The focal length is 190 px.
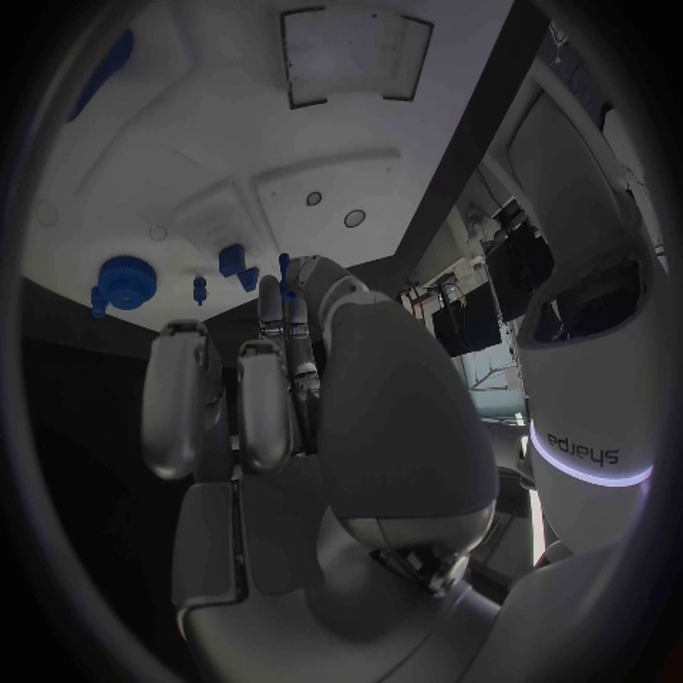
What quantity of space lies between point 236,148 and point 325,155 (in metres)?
0.059

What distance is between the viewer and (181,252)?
12.7 cm

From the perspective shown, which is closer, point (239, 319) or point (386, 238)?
point (386, 238)

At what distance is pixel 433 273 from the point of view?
46.95 inches

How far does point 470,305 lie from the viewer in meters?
1.110

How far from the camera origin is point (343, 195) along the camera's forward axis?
5.58 inches

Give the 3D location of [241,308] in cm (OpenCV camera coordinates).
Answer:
(-14.4, -4.0, 26.6)

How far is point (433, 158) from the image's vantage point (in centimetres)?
12.7

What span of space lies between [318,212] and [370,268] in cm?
16.6

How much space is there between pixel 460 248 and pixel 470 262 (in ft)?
0.448

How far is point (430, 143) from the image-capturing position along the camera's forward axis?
0.112 m

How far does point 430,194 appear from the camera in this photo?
17.1 cm

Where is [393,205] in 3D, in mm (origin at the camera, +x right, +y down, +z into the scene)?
(58, -113, 174)

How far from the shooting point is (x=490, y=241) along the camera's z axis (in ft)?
3.016

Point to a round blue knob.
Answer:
(125,278)

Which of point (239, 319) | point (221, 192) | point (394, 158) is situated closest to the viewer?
point (221, 192)

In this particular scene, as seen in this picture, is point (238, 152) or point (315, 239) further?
point (315, 239)

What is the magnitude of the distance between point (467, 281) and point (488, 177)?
59.7 cm
